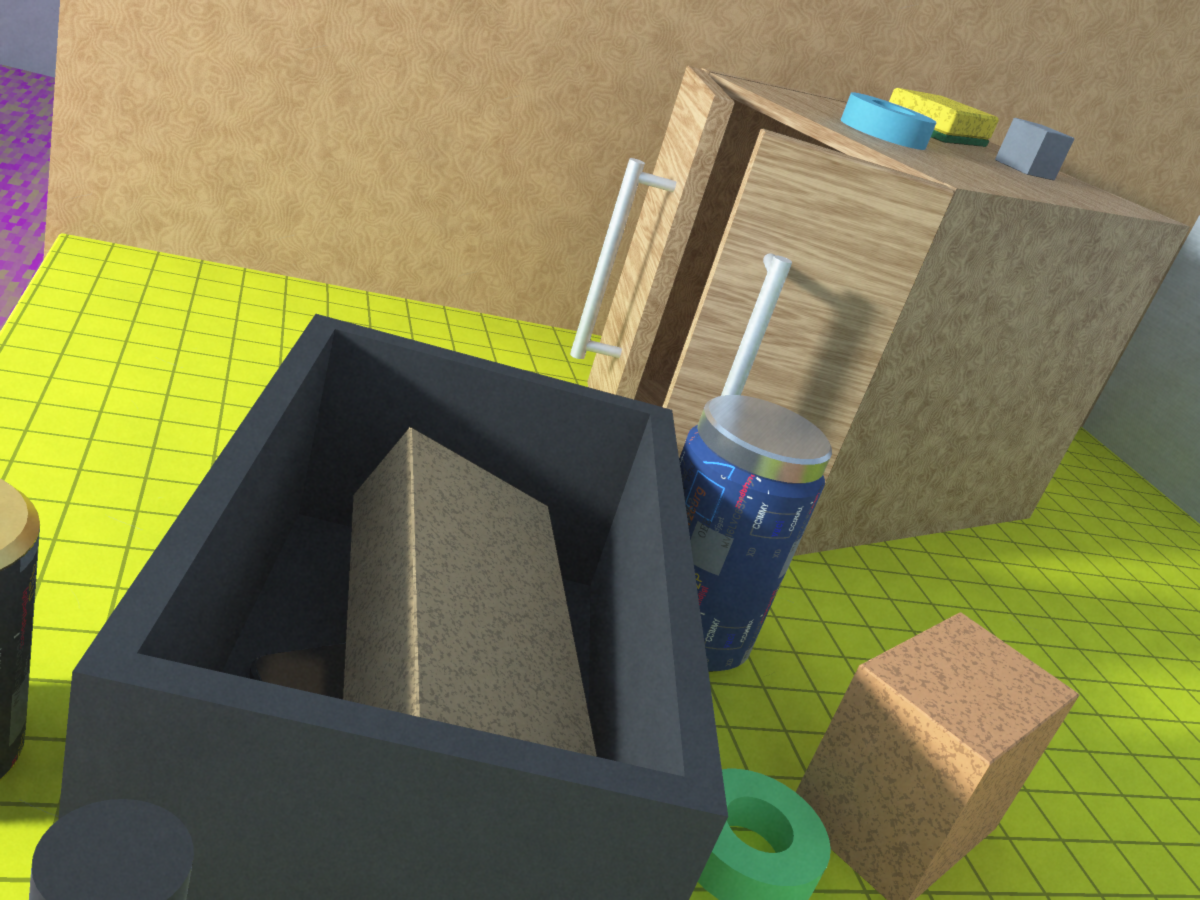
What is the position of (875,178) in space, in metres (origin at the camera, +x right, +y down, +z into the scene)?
(0.158, -0.156, 0.626)

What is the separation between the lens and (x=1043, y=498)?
3.232 feet

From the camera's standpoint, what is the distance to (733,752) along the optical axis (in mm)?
554

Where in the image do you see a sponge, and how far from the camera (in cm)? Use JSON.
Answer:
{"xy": [949, 117], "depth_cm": 83.0}

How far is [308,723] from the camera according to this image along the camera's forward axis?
322mm

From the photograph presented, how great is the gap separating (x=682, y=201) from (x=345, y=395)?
0.271 meters

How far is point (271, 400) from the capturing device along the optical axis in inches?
19.09

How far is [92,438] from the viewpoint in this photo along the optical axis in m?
0.633

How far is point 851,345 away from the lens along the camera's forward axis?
67.2cm

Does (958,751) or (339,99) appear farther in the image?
(339,99)

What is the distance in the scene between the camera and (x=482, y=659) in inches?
17.29

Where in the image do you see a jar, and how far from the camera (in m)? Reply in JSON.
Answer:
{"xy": [746, 513], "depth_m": 0.552}

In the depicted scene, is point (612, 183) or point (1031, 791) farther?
point (612, 183)

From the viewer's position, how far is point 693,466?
564 mm

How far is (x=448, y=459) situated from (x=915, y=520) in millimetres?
423

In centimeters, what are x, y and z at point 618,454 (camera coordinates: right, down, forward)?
(1.0, 0.2, 60.4)

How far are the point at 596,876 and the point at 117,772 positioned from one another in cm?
15.2

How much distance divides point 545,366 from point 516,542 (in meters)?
0.405

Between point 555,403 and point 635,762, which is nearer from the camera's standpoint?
point 635,762
